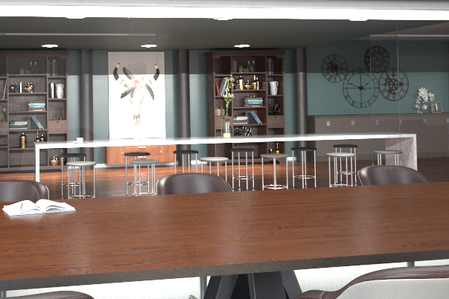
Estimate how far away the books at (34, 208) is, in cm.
287.2
